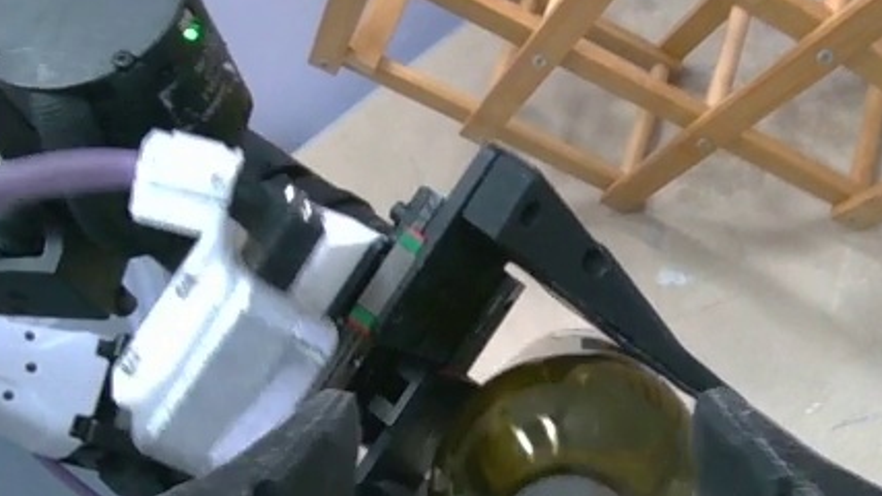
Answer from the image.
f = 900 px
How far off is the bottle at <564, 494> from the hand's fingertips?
1.0 inches

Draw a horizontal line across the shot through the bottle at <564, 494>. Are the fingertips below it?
no

